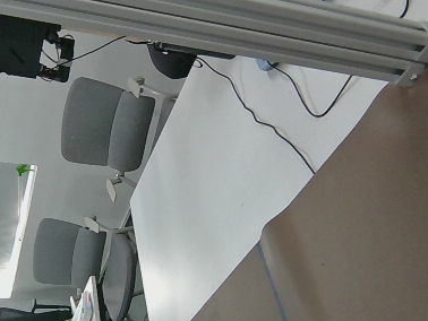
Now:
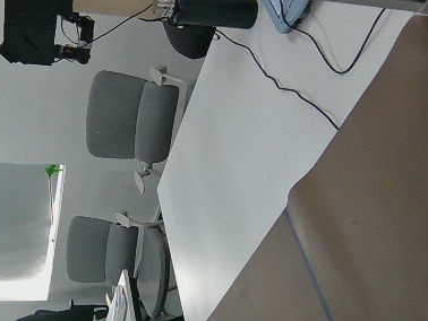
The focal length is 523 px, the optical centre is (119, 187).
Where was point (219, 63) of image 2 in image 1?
[199, 89]
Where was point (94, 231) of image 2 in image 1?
[62, 233]
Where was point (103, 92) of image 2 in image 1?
[80, 98]
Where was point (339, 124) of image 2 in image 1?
[313, 167]
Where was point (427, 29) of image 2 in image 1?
[400, 99]
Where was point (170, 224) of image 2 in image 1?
[141, 236]
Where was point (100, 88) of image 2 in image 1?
[77, 94]
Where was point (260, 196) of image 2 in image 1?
[233, 221]
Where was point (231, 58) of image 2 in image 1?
[212, 85]
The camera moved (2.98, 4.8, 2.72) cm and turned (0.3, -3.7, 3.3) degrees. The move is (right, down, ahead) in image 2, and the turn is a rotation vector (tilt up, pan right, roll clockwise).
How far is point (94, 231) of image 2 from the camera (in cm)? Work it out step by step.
Same point in image 1: (62, 233)
Lens distortion: small
Corrected for the turn = (62, 233) rotated by (-0.3, 3.7, -3.3) degrees = (99, 238)
Parallax in y = 238 − 231 = 7 px, too small to triangulate
Estimated depth ≈ 317.5 cm
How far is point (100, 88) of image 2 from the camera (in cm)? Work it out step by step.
Same point in image 1: (77, 94)
Lens distortion: small
Corrected for the turn = (77, 94) rotated by (-0.3, 3.7, -3.3) degrees = (106, 99)
Parallax in y = 99 − 88 = 11 px
Pixels from centre = 99 − 187 = -88 px
Depth = (focal length × move down − pixels from centre × move ahead) / parallax = (523 × 4.8 − (-88) × 2.72) / 11 = (2510.4 − (-239.36)) / 11 = 2749.76 / 11 = 250.0 cm
